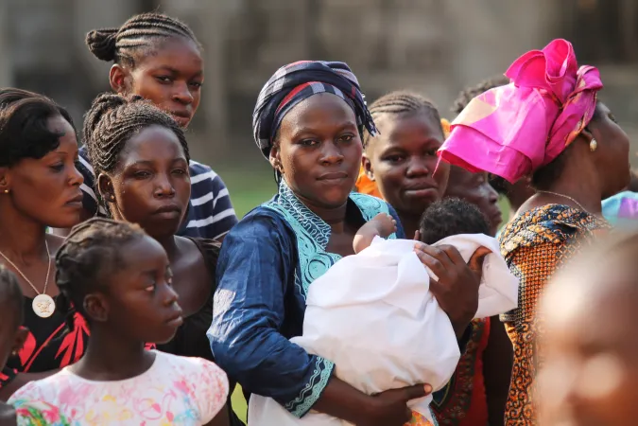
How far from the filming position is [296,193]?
6810 mm

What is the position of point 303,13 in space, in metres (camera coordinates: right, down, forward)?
(-0.31, -4.05, 38.93)

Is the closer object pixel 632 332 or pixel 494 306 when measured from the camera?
pixel 632 332

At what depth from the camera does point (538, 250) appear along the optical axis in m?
6.98

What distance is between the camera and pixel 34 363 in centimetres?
596

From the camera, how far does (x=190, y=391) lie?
5.60m

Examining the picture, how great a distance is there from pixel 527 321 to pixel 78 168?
1.91 m

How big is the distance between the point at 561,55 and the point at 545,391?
462 centimetres

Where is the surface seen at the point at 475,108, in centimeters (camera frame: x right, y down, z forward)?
(64, -42, 777)

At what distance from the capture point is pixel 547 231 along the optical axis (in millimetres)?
6980

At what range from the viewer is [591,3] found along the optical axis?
38436 mm

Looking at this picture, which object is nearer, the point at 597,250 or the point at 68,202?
the point at 597,250

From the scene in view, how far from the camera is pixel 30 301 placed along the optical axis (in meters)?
6.12

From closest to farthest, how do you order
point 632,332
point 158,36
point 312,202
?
point 632,332 → point 312,202 → point 158,36

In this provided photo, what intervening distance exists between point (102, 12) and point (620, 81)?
34.1 feet

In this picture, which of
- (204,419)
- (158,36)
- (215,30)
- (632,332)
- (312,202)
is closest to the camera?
(632,332)

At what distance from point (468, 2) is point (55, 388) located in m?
32.7

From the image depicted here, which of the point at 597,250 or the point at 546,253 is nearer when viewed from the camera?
the point at 597,250

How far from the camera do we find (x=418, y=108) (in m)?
9.03

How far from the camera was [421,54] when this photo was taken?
37.7 m

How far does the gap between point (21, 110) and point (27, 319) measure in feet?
2.60

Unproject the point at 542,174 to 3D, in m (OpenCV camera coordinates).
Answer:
(0.89, -0.15, 7.61)

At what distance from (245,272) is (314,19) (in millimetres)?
33311
